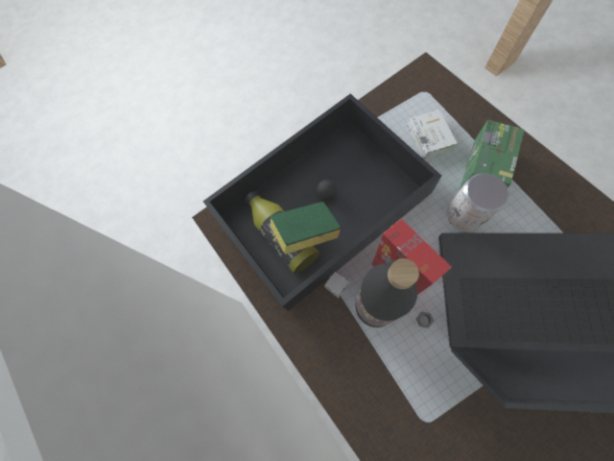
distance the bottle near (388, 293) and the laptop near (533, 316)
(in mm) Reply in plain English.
roughly 363 mm
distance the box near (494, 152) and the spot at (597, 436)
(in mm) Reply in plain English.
roughly 500 mm
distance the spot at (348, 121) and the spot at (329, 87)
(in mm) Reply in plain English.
roughly 1208 mm
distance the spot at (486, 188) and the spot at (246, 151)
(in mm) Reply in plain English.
roughly 1391 mm
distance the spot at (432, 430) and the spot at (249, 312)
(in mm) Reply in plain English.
roughly 1040 mm
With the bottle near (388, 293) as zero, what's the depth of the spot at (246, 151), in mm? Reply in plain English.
By about 1365 mm.
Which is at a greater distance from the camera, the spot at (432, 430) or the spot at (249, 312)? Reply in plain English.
The spot at (249, 312).
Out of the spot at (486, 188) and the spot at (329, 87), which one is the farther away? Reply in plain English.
The spot at (329, 87), I'd say.
